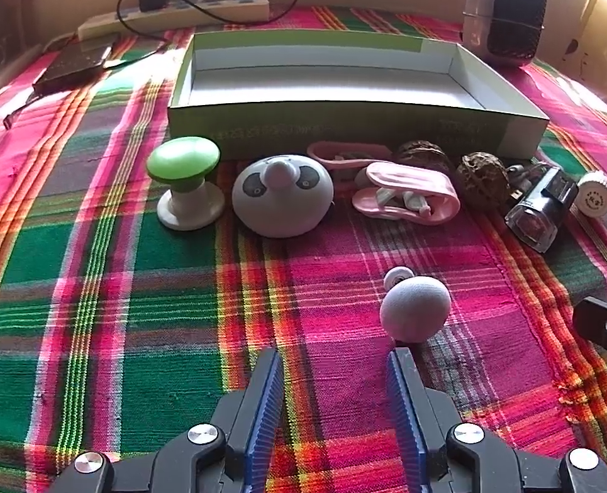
- How do the spot at pixel (594, 236) and the spot at pixel (513, 105) compare, which is closer to the camera?
- Between the spot at pixel (594, 236) and the spot at pixel (513, 105), the one more in the foreground is the spot at pixel (594, 236).
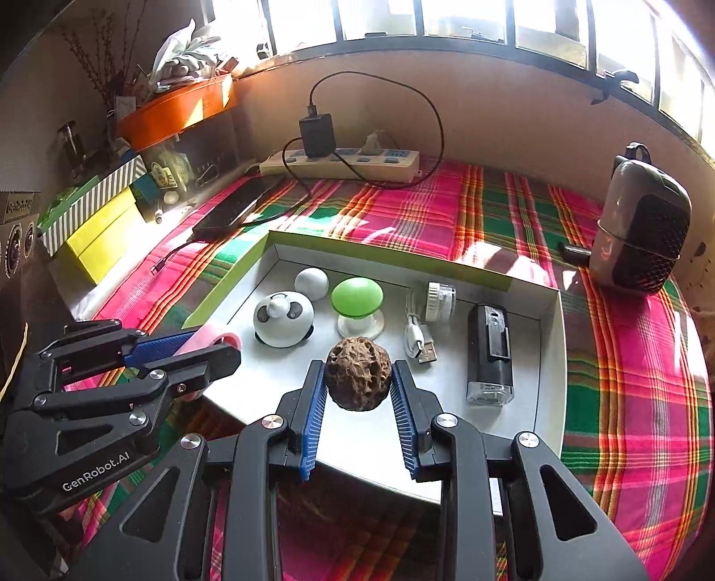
- How do the spot at pixel (254, 105) and the spot at pixel (348, 432) compare, which is closer to the camera?
- Between the spot at pixel (254, 105) and the spot at pixel (348, 432), the one more in the foreground is the spot at pixel (348, 432).
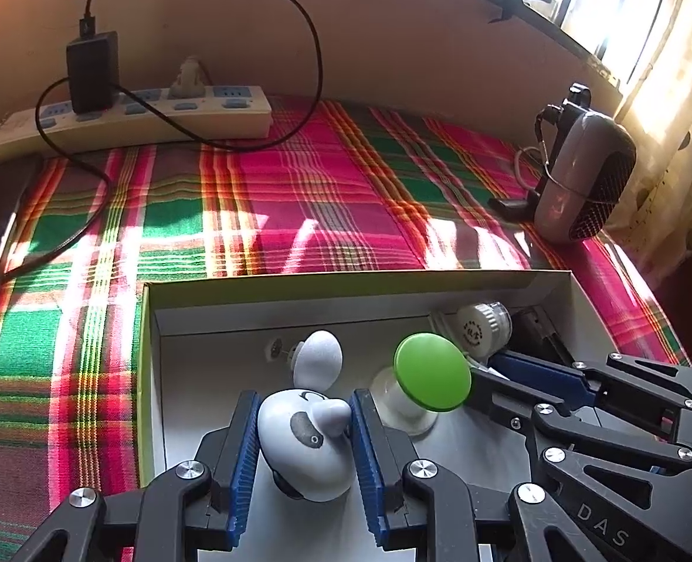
- How do the spot at pixel (208, 329) and the spot at pixel (375, 515) compare, which is closer to the camera?
- Between the spot at pixel (208, 329) and the spot at pixel (375, 515), the one more in the foreground is the spot at pixel (375, 515).
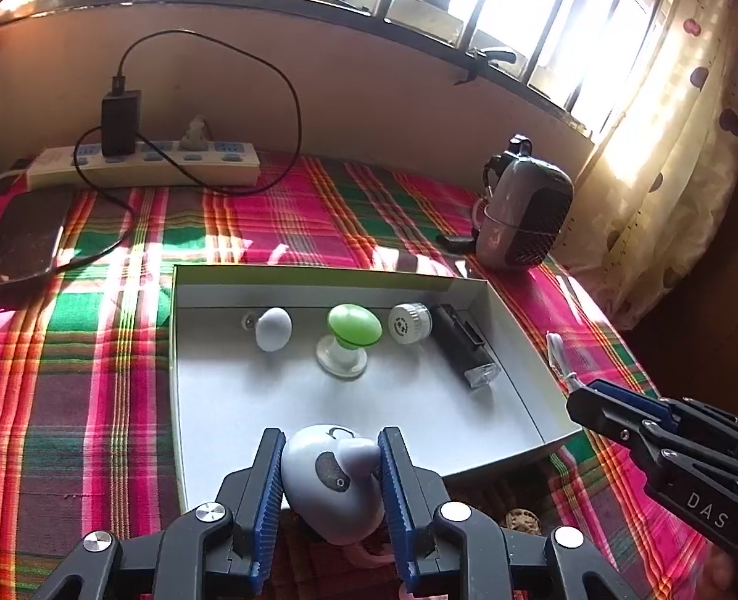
- How do the spot at pixel (559, 479) and the spot at pixel (161, 77) compare, which is closer to the camera?
- Between the spot at pixel (559, 479) and the spot at pixel (161, 77), the one more in the foreground is the spot at pixel (559, 479).
